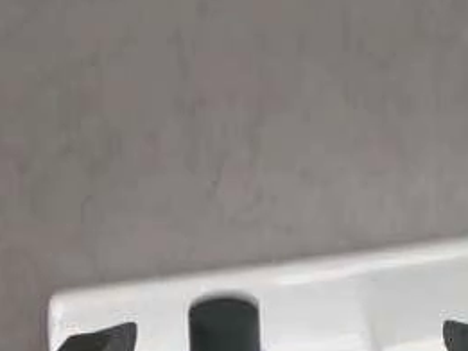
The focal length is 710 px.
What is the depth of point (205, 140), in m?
0.472
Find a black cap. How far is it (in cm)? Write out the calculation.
Position in the image: (223, 346)
Edge pixels: (189, 332), (259, 332)
Size in the image = 259 − 189 = 70 px
Real size ≈ 3.3 cm
Distance from the camera = focal length × real size / size in the image = 710 × 3.3 / 70 = 33.5 cm
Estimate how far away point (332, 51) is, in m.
0.471
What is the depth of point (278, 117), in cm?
47.7
